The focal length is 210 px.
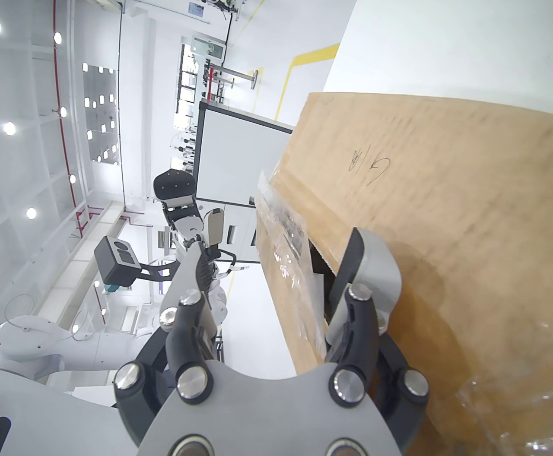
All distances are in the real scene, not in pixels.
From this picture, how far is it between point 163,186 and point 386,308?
0.978 feet

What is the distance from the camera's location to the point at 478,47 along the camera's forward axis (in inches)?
8.59

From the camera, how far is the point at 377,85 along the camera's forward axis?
376 millimetres

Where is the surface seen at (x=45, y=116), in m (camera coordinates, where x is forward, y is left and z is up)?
(3.775, 4.478, 2.223)

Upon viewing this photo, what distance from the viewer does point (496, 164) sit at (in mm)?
88

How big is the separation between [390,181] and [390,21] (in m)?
0.444

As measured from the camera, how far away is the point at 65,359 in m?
0.433

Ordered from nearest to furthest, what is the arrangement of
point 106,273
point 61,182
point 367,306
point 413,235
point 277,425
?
1. point 277,425
2. point 367,306
3. point 413,235
4. point 106,273
5. point 61,182

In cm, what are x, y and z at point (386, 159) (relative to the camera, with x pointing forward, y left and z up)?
(13.7, -7.7, 4.6)

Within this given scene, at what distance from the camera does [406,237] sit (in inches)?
4.67

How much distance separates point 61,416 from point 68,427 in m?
0.026

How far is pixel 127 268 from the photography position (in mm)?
259

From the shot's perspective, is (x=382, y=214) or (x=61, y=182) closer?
(x=382, y=214)

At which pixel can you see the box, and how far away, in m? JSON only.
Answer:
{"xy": [433, 172], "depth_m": 0.111}

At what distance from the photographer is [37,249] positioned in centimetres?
398.8

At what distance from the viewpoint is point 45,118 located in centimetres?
377.3

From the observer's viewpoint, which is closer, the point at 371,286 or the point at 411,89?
the point at 371,286

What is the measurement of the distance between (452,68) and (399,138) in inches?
9.91
